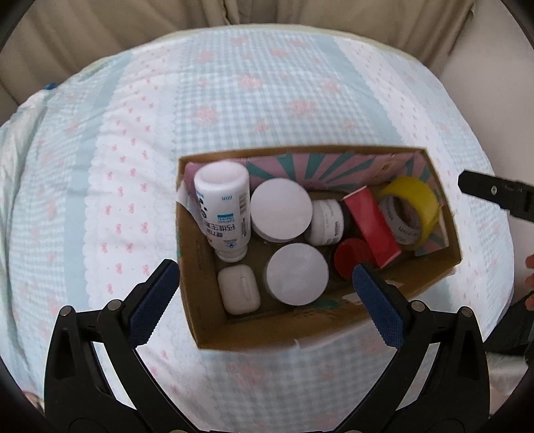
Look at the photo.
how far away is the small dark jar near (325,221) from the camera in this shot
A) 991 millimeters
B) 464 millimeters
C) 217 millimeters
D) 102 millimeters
C) 217 millimeters
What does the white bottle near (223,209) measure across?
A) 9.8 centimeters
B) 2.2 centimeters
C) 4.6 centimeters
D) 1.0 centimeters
C) 4.6 centimeters
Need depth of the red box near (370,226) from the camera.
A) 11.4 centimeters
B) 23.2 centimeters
B) 23.2 centimeters
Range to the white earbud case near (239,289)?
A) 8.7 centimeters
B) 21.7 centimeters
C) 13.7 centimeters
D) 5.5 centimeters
B) 21.7 centimeters
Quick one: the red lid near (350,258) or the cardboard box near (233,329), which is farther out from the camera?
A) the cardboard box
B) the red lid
B) the red lid
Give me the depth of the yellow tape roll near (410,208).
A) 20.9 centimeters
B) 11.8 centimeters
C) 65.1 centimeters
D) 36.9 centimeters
A) 20.9 centimeters
